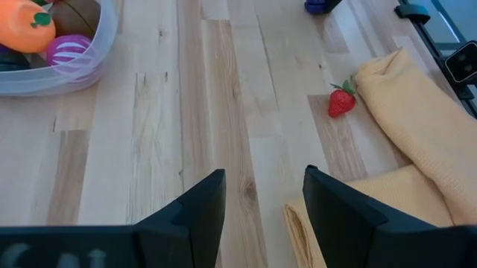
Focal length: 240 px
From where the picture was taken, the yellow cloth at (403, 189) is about 26.4 centimetres away.
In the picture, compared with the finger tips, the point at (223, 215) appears lower.
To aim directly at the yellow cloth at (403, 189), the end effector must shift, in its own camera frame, down.
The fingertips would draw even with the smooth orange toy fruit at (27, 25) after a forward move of 15.9 centimetres.
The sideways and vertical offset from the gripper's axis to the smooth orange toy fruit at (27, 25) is 21.9 centimetres to the left and 7.8 centimetres up.
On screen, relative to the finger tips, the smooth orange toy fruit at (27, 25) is higher.
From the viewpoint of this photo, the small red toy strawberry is 29.3 centimetres away.
